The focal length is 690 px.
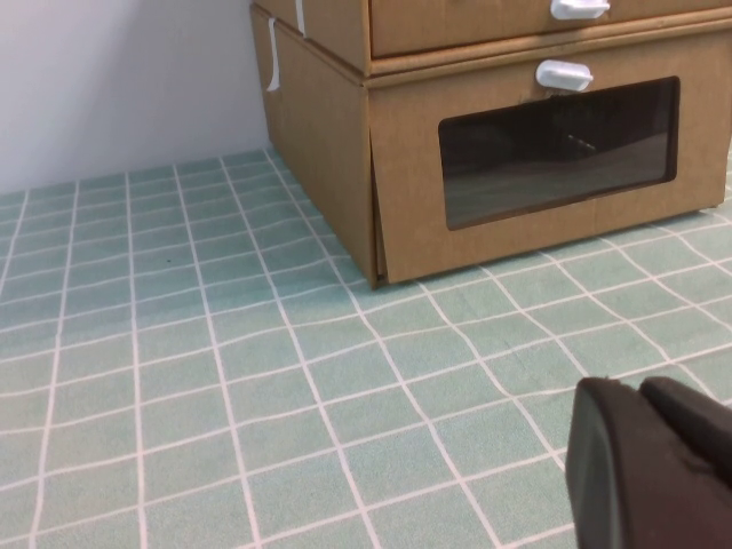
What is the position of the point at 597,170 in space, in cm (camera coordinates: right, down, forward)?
(16.3, -7.7, 47.7)

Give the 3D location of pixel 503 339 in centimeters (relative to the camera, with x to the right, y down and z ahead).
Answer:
(8.5, 3.3, 40.5)

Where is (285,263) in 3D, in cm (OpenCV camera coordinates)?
(-5.4, -1.5, 50.3)

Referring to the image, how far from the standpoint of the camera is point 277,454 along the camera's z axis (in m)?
0.338

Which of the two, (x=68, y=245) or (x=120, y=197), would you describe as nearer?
(x=68, y=245)

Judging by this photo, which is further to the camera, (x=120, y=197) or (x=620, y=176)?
(x=120, y=197)

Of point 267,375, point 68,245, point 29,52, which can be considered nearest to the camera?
point 267,375

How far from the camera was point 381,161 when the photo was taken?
41.6 centimetres

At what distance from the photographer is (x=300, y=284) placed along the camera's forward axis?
0.476 metres

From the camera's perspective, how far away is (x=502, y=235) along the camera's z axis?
1.537ft

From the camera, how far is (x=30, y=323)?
1.500ft

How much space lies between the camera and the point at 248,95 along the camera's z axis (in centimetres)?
69.0

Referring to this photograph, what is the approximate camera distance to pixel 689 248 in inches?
18.91

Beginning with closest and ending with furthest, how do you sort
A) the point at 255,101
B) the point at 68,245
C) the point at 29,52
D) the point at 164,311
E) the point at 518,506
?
the point at 518,506
the point at 164,311
the point at 68,245
the point at 29,52
the point at 255,101

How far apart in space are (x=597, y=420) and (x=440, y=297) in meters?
0.348

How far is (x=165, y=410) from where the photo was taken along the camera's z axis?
372 mm

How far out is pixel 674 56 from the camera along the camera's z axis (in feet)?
1.461

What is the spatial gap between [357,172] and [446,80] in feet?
0.257

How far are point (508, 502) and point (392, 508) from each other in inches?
1.98

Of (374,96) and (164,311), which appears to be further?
(164,311)

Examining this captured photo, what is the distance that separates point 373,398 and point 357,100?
0.573ft

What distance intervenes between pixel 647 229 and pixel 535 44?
0.578 feet

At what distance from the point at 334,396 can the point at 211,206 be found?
285mm
